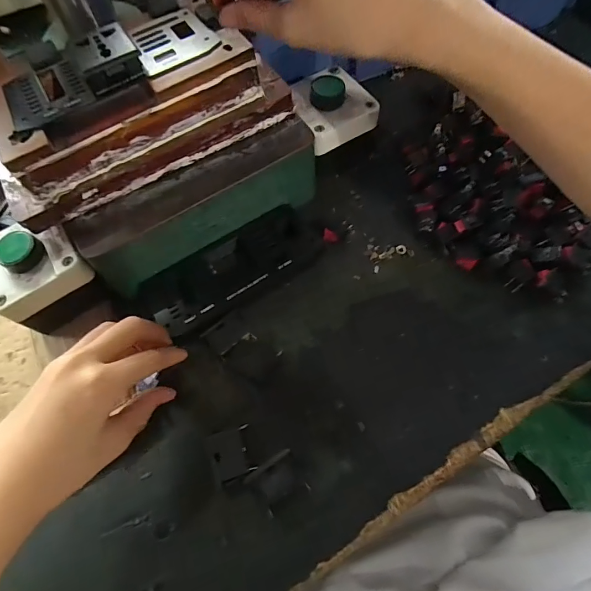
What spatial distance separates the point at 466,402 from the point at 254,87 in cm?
27.7

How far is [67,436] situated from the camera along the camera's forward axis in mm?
203

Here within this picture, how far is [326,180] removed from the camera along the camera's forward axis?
361 millimetres

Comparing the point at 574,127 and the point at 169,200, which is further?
the point at 169,200

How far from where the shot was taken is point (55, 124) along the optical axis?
25.0cm

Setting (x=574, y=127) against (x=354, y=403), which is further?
(x=354, y=403)

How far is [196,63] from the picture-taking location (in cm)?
26.6

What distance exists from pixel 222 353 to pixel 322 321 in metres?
0.080

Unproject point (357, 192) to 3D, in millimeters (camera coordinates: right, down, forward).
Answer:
(57, -95, 358)

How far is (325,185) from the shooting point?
0.358 meters

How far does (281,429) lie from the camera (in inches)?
10.71

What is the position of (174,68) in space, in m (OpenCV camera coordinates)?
(-0.082, -0.155, 0.265)

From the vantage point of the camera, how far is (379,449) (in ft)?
0.879

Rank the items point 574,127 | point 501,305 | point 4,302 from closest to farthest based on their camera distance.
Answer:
1. point 574,127
2. point 4,302
3. point 501,305

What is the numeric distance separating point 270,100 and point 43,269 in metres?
0.207

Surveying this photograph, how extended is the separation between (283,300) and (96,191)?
15.6 centimetres

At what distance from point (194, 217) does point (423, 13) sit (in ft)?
0.630

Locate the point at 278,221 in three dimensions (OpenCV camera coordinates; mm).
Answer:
(-15, -64, 333)

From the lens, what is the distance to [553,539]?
30.8 centimetres

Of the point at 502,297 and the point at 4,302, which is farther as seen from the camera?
the point at 502,297

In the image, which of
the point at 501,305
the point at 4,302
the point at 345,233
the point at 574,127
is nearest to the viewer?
the point at 574,127

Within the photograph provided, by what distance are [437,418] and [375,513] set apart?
77mm

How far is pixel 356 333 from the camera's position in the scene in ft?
0.987
